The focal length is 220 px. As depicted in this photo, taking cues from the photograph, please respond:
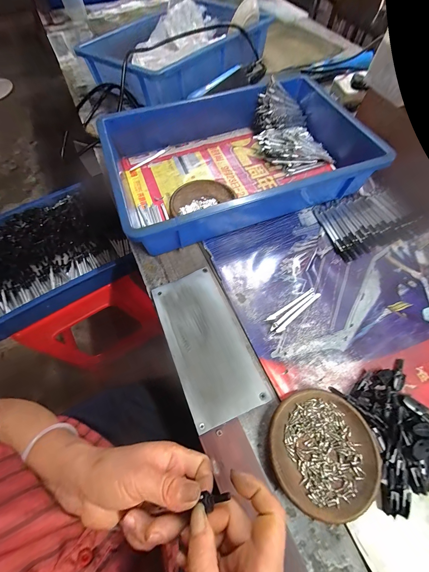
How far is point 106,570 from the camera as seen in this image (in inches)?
8.62

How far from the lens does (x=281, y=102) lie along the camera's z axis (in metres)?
0.456

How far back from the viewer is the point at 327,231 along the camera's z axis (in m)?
0.381

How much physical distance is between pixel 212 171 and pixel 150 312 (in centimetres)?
44.0

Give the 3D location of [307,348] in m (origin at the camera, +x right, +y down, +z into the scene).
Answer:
(0.126, 0.084, 0.298)

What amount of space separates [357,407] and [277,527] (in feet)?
0.533

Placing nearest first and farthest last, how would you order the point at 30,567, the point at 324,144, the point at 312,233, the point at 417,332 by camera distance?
the point at 30,567 → the point at 417,332 → the point at 312,233 → the point at 324,144

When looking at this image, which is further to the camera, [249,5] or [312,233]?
[249,5]

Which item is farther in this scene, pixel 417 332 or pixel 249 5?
pixel 249 5

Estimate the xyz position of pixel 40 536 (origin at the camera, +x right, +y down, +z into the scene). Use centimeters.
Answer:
(-15.1, 21.7, 19.2)

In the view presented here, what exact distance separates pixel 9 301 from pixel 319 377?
0.635m

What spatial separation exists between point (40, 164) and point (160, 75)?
129.5 centimetres

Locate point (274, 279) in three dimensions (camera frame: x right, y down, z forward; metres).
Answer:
(0.094, -0.010, 0.347)

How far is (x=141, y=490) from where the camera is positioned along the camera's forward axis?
18.9 cm

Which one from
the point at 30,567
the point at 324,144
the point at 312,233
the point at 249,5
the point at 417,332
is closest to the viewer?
the point at 30,567

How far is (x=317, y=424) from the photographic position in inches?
10.00

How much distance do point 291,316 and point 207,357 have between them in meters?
0.131

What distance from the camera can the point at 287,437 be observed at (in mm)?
251

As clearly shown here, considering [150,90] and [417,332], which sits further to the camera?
[150,90]

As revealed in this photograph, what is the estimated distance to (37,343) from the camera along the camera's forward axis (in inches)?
21.13

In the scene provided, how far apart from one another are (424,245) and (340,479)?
36.8 cm

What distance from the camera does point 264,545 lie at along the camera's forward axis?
0.157 m

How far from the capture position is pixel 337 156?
1.440 feet
